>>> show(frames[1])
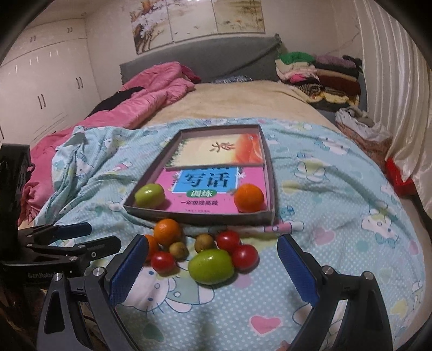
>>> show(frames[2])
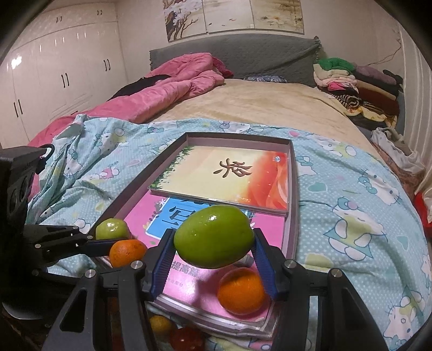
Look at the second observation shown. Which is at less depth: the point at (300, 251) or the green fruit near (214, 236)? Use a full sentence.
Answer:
Between the point at (300, 251) and the green fruit near (214, 236), the lens is nearest to the green fruit near (214, 236).
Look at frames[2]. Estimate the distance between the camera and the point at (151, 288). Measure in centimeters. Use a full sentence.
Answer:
The depth at the point at (151, 288) is 6.3 cm.
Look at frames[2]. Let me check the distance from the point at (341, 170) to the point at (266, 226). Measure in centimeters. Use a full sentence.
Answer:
The real-world distance between the point at (341, 170) and the point at (266, 226) is approximately 20.3 cm.
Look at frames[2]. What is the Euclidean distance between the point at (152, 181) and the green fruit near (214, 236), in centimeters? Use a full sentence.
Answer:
The Euclidean distance from the point at (152, 181) to the green fruit near (214, 236) measures 20.5 cm.
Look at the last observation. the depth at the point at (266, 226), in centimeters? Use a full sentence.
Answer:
Seen from the camera, the point at (266, 226) lies at a depth of 18.1 cm.
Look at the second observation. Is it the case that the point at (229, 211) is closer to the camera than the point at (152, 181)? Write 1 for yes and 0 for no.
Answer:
1
